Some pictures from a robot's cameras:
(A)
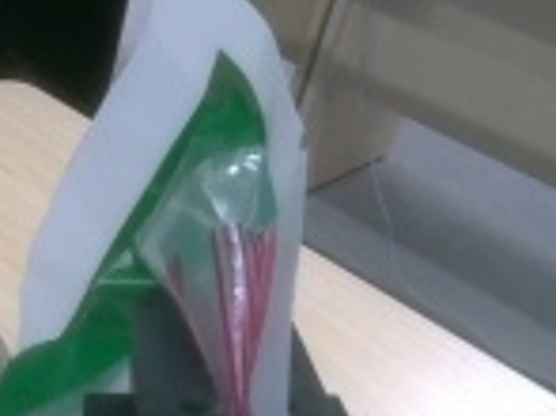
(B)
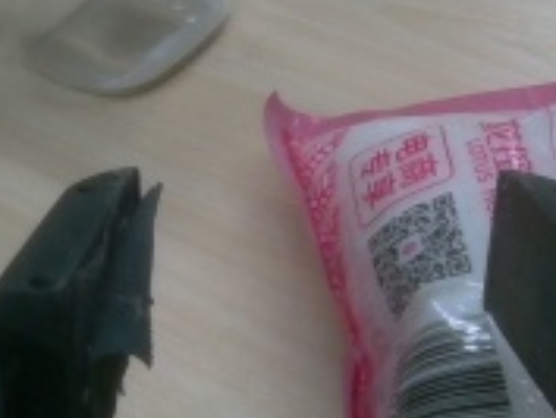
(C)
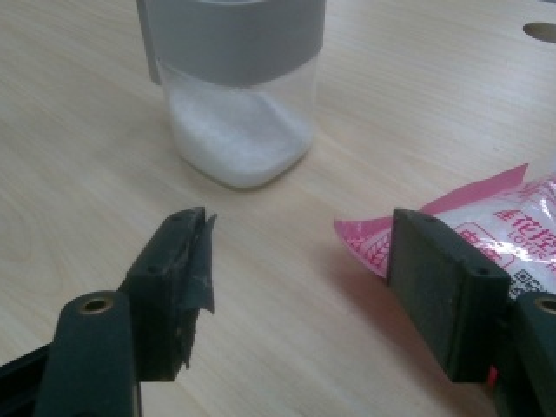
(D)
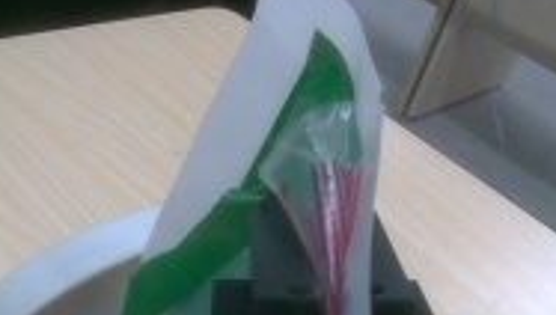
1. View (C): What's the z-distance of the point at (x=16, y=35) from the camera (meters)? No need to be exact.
0.4
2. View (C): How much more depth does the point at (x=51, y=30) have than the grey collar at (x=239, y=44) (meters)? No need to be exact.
0.2
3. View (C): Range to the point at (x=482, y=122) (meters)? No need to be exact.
0.3
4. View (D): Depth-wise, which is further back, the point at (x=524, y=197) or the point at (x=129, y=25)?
point at (x=524, y=197)
